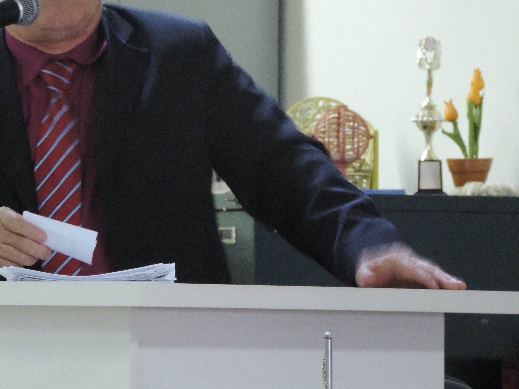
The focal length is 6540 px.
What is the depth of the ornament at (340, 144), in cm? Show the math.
Edges: (326, 112), (360, 157)
Physical span ≈ 11.1 cm
Span in pixels = sqrt((360 - 326)^2 + (157 - 112)^2) = 56 px
Distance = focal length * physical span / span in pixels = 6540 * 11.1 / 56 = 1296.3 cm
